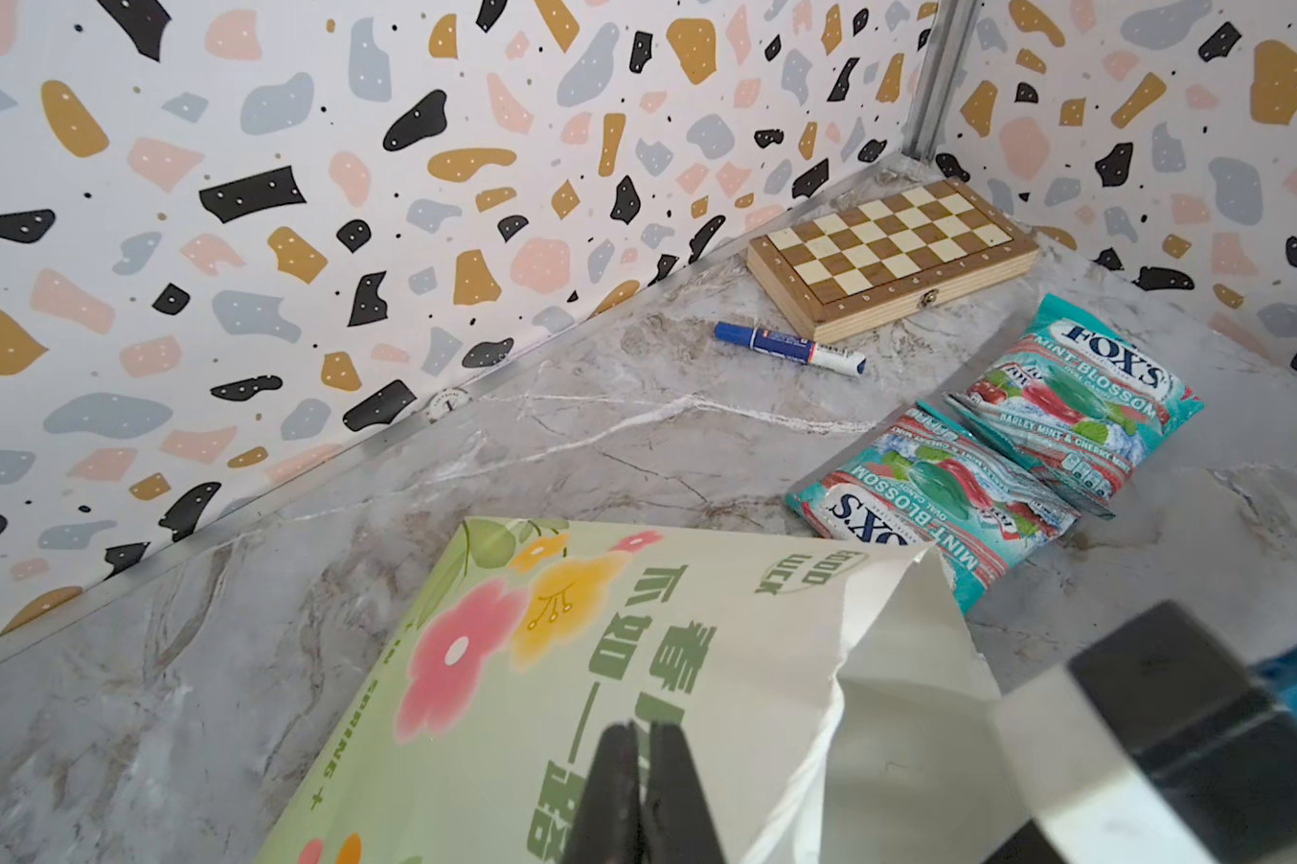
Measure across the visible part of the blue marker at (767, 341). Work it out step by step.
Real size ≈ 12.9 cm
Opposite edges: (716, 327), (864, 367)
Apparent size = √((864 - 716)² + (367 - 327)²) = 153 px
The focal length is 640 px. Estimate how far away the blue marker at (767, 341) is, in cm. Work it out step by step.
Distance from the camera = focal length · real size / apparent size = 640 · 12.9 / 153 = 54.0 cm
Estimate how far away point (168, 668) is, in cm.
41.5
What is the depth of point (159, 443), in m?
0.441
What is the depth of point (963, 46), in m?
0.694
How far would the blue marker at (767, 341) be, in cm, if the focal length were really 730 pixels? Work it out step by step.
Distance from the camera = focal length · real size / apparent size = 730 · 12.9 / 153 = 61.5 cm
